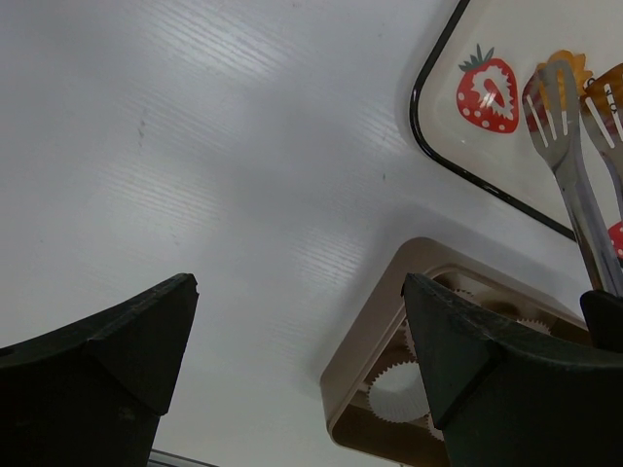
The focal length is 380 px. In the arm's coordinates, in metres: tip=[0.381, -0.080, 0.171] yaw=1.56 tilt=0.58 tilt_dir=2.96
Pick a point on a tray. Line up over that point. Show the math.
Tray: pixel (496, 156)
Spot straight below the gripper: (284, 198)
Error right in the picture ~ 0.168 m
Error up in the picture ~ 0.030 m
Picture right, in the arm's axes = (cos(yaw), sin(yaw)) = (cos(1.56), sin(1.56)) = (0.011, 1.000)
Picture up, in the arm's axes = (-sin(yaw), cos(yaw)) = (-1.000, 0.011)
Move = error right * picture right + error up * picture up = 0.168 * (0.011, 1.000) + 0.030 * (-1.000, 0.011) = (-0.028, 0.168) m
Target = tip + move = (0.381, -0.080) + (-0.028, 0.168) = (0.353, 0.088) m
Length of the move = sqrt((-0.028)**2 + 0.168**2) = 0.170 m
Lined up before the move (within 0.02 m)? 0.170 >= 0.02, so no
